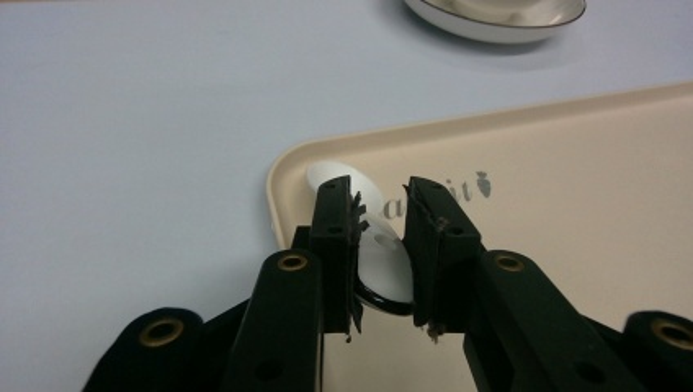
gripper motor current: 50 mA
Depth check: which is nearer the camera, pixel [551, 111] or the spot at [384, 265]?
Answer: the spot at [384, 265]
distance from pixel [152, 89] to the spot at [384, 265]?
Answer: 23.1 centimetres
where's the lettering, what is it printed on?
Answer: On the tray
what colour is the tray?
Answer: The tray is beige.
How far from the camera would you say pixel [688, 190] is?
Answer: 22.5 centimetres
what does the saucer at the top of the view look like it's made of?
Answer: It looks like glazed ceramic.
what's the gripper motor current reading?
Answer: The gripper motor current is 50 mA.
